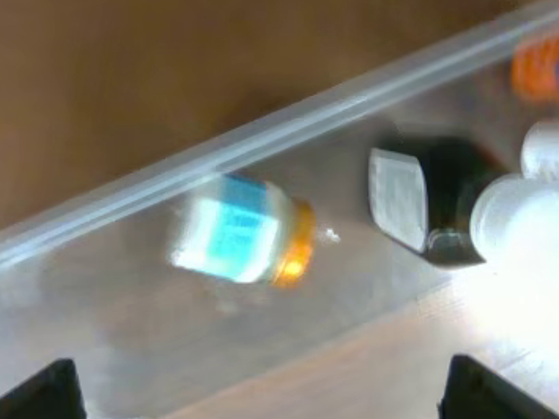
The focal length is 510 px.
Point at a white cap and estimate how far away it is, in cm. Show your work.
Location: (534, 224)
Endpoints: (522, 268), (545, 183)
Span in the image = sqrt((545 - 522)**2 + (268 - 183)**2) = 88 px
True span ~ 2.7 cm
Depth = focal length * true span / span in the image = 510 * 2.7 / 88 = 15.6 cm
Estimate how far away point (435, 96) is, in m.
0.262
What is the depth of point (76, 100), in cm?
23.3
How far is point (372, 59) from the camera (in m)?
0.254
